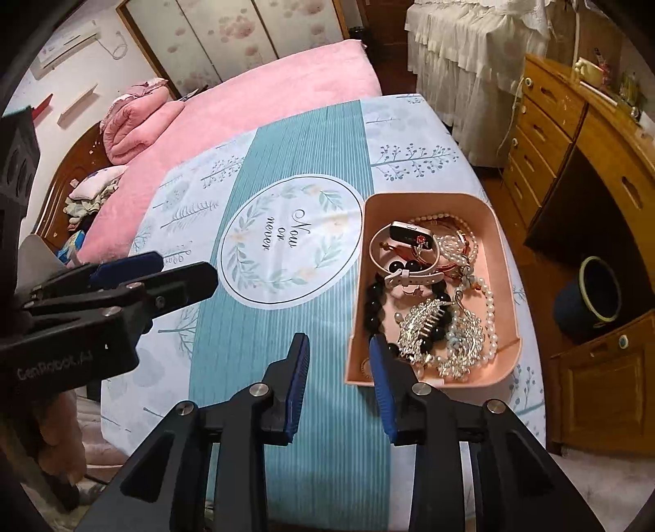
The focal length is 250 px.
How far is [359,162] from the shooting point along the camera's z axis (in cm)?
33.2

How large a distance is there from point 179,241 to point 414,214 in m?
0.370

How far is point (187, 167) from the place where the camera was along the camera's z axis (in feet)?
1.611

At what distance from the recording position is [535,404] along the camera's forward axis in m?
0.157

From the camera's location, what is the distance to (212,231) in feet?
1.132

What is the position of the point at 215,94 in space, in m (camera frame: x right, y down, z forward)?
(-0.895, -1.364, 1.284)

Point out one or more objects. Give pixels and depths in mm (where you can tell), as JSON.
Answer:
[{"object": "pink watch", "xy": [403, 245], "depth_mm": 255}, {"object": "cloth", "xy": [254, 352], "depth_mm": 247}, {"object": "pink tray", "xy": [501, 262], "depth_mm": 187}, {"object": "pearl string", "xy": [488, 302]}, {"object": "silver comb", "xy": [421, 327], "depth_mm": 196}]

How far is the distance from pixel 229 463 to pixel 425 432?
5.4 centimetres

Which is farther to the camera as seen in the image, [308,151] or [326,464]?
[308,151]

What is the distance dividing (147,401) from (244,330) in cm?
20.4

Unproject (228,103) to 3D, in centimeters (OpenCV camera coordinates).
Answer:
(-60.0, -97.7, 102.3)

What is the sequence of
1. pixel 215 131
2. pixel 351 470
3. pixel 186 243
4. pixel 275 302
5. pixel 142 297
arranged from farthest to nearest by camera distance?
pixel 215 131 > pixel 186 243 > pixel 275 302 > pixel 351 470 > pixel 142 297

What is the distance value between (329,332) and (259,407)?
16.9 centimetres

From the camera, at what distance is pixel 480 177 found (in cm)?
107.0

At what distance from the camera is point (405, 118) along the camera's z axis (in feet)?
1.191

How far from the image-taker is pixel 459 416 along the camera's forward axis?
67 mm

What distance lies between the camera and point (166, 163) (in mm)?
870

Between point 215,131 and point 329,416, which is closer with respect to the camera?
point 329,416
